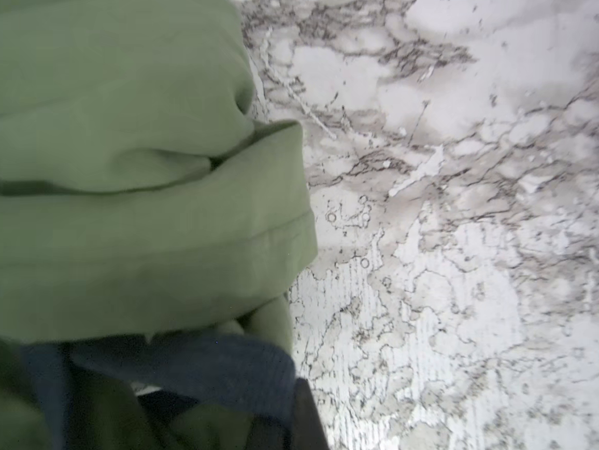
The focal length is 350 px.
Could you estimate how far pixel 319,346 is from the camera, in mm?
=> 193
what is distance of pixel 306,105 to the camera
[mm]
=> 211
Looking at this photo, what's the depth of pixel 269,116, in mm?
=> 206
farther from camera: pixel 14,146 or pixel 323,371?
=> pixel 323,371
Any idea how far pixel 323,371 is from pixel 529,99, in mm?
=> 213
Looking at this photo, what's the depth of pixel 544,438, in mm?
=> 207
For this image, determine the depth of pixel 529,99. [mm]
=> 238
